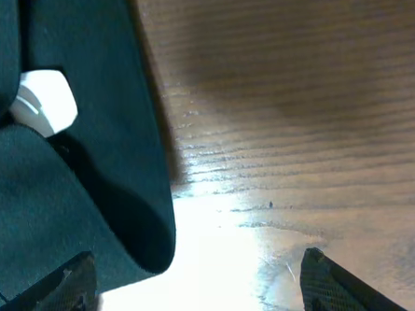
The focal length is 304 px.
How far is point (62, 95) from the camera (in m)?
0.151
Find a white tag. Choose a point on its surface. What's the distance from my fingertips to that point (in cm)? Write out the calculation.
Where the fingertips would meet: at (195, 275), depth ≈ 9.5 cm
White tag: at (45, 103), depth ≈ 15.2 cm
Forward = object depth − fingertip depth = 15.2 − 9.5 = 5.7 cm
Right of the fingertips ≈ -7.6 cm
Down from the fingertips ≈ -6.6 cm
Distance = √(forward² + right² + down²) = √(5.7² + (-7.6)² + (-6.6)²) = 11.6 cm
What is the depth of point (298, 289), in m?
0.174
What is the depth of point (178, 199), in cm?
16.5
